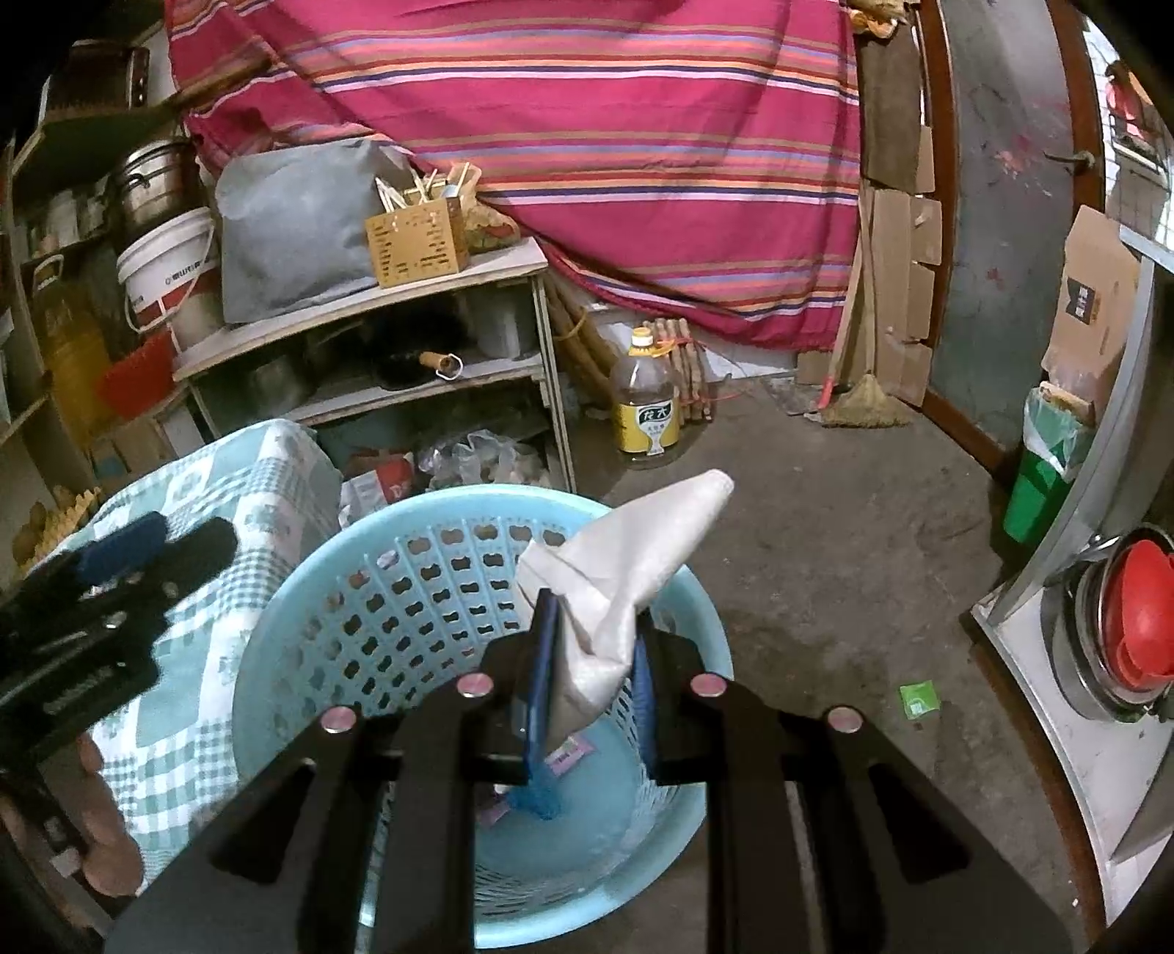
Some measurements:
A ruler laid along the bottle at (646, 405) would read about 34.0 centimetres.
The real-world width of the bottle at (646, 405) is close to 15.6 centimetres.
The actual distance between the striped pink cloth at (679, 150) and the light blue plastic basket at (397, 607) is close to 110.3 centimetres.
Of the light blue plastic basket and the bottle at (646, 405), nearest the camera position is the light blue plastic basket.
